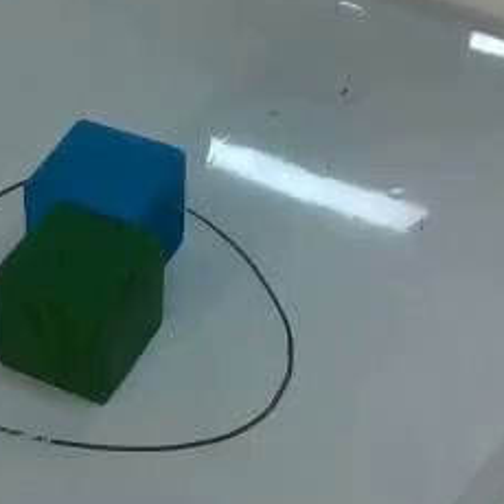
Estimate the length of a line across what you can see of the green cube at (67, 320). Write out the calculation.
Physical size ≈ 6.8 cm
Edges: (44, 382), (107, 219)
Apparent size = √((107 − 44)² + (382 − 219)²) = 175 px
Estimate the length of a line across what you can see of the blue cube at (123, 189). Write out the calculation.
Physical size ≈ 6.3 cm
Edges: (35, 171), (183, 202)
Apparent size = √((183 − 35)² + (202 − 171)²) = 151 px
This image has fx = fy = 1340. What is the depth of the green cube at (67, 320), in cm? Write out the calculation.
Distance from the camera = focal length × physical size / apparent size = 1340 × 6.8 / 175 = 52.1 cm
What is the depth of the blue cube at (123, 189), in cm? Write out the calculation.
Distance from the camera = focal length × physical size / apparent size = 1340 × 6.3 / 151 = 55.9 cm
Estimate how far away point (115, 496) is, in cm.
48.8
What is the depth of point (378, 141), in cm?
62.1
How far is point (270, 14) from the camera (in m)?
0.700
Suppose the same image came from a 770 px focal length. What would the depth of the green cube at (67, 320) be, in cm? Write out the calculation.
Distance from the camera = focal length × physical size / apparent size = 770 × 6.8 / 175 = 29.9 cm
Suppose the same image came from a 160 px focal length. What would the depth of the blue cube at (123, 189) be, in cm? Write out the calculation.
Distance from the camera = focal length × physical size / apparent size = 160 × 6.3 / 151 = 6.7 cm
